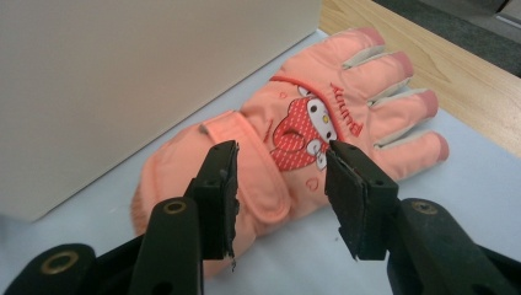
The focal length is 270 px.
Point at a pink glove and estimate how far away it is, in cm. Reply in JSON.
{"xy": [328, 100], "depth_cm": 15.1}
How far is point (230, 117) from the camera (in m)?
0.150
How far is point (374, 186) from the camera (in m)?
0.072
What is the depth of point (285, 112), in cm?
14.6
